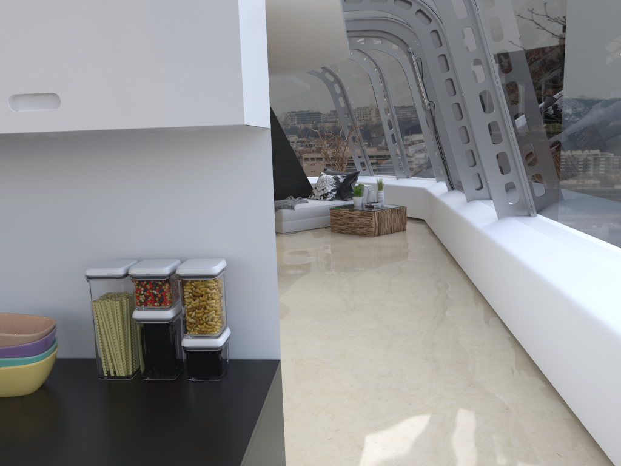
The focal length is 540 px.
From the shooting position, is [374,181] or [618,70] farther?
[374,181]

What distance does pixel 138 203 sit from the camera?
155cm

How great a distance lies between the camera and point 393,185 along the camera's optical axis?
10.6 meters

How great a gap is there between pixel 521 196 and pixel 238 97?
452 cm

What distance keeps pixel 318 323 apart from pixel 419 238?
162 inches

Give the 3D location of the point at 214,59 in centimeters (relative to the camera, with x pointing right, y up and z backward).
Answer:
(-20, 36, -113)

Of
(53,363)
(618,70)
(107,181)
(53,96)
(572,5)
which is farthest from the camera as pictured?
(572,5)

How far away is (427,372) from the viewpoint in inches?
136

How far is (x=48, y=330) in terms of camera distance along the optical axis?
1400 millimetres

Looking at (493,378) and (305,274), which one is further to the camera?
(305,274)

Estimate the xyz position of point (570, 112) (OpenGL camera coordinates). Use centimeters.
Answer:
(167, 77, -345)

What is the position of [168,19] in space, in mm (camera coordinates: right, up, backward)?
(-297, 446, -1122)

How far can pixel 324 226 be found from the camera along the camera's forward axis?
372 inches

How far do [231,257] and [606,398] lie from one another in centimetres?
189

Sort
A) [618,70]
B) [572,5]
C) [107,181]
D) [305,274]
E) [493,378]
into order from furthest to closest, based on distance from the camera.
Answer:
[305,274], [493,378], [572,5], [618,70], [107,181]

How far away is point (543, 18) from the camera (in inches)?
135

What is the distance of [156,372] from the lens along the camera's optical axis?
145cm

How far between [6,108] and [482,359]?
3.26 meters

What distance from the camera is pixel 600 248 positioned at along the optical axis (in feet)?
11.7

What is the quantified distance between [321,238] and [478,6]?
451cm

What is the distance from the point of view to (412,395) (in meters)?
3.16

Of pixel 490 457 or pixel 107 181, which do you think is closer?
pixel 107 181

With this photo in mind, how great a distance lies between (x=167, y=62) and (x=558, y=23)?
2881 millimetres
